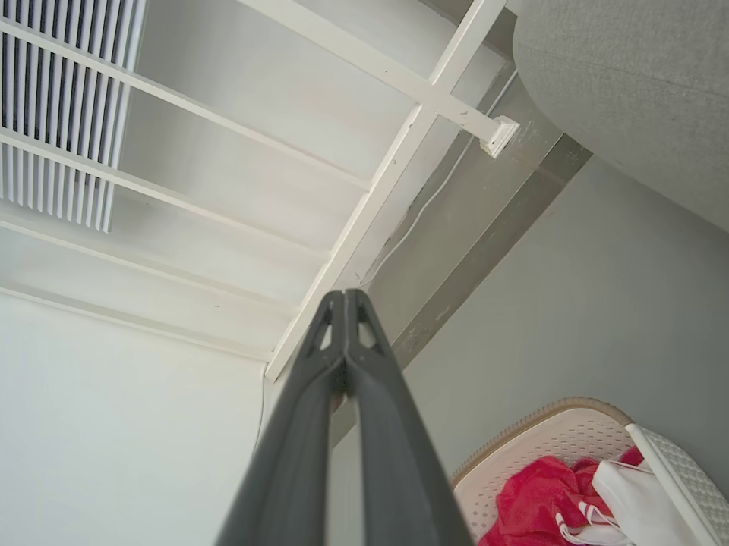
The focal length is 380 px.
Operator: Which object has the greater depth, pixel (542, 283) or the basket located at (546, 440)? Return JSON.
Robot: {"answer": "pixel (542, 283)"}
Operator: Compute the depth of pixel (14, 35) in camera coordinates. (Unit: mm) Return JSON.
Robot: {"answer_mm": 529}
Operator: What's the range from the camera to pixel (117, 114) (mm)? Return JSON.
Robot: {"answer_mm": 670}
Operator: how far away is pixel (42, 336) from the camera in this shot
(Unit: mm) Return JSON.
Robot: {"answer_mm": 821}
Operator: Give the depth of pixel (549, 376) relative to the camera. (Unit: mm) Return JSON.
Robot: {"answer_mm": 562}
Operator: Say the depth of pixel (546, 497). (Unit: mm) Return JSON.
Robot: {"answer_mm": 420}
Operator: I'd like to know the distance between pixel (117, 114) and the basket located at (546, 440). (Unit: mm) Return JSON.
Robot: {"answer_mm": 867}
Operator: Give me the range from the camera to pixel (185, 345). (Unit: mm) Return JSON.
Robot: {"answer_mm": 966}
